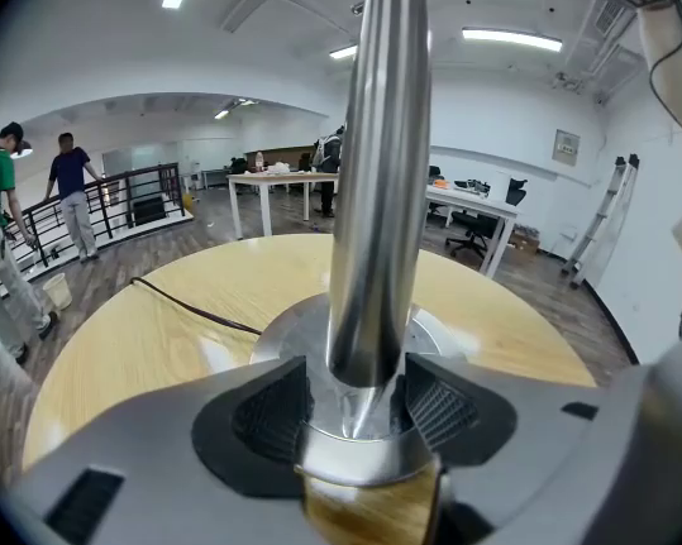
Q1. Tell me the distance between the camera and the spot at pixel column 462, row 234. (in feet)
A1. 9.6

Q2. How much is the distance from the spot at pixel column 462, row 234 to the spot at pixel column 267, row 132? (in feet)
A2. 20.6

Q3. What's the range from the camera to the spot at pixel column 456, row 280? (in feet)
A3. 0.9

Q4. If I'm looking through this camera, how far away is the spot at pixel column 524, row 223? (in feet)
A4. 8.9

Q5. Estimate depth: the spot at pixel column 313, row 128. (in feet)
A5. 14.3

